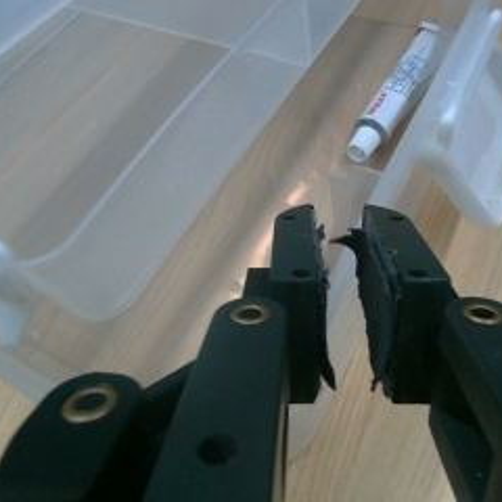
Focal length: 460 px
1. Which direction, right or left from the camera's perspective, does the white latch located at (490, 134) travel if someone pushes it directly toward the small white tube located at (394, 93)?
A) right B) left
B) left
2. If a robot used the small white tube located at (394, 93)'s position as its estimate of where the white latch located at (490, 134) is, which way would that estimate be off in the image, left or right?
A) right B) left
B) left
